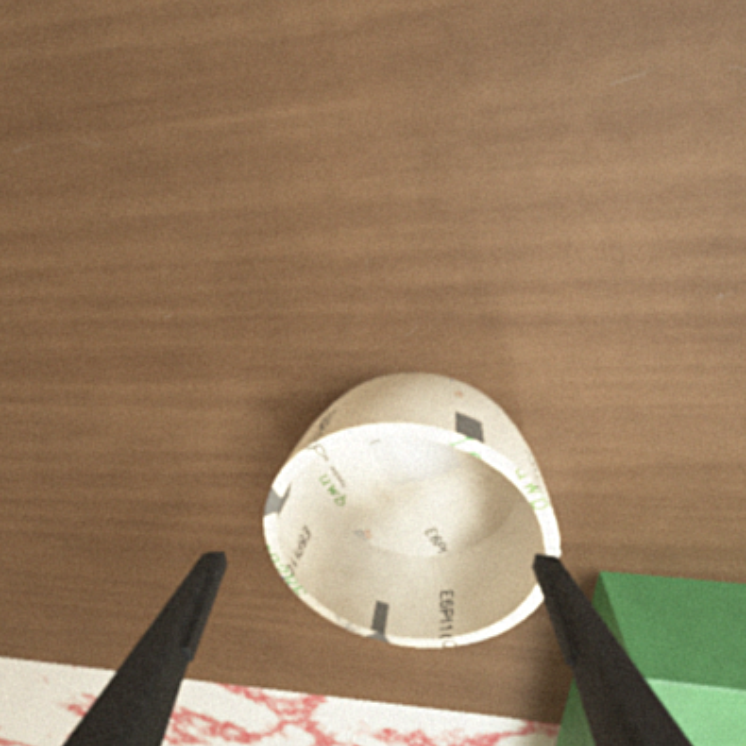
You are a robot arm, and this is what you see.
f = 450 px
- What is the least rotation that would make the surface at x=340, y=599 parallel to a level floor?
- 89 degrees
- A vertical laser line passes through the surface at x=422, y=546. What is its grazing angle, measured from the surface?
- 88 degrees
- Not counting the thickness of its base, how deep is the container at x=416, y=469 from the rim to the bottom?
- 41 millimetres
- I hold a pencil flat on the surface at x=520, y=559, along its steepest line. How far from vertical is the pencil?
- 2 degrees
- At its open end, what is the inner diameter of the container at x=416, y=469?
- 92 millimetres
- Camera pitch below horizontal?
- 65 degrees
